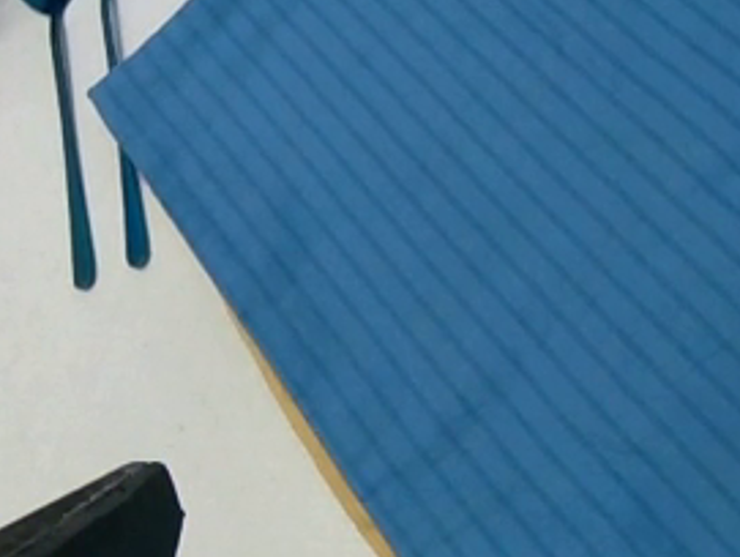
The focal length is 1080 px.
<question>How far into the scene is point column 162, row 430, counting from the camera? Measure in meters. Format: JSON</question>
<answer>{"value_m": 0.455}</answer>
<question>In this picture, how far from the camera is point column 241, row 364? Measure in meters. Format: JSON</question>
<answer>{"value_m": 0.445}</answer>
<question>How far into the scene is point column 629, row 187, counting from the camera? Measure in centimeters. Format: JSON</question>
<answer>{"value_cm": 38.2}</answer>
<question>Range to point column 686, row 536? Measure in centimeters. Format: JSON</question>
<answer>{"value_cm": 33.4}</answer>
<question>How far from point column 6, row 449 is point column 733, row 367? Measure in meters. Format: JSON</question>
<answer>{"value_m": 0.320}</answer>
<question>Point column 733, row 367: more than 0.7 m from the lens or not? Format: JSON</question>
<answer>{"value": false}</answer>
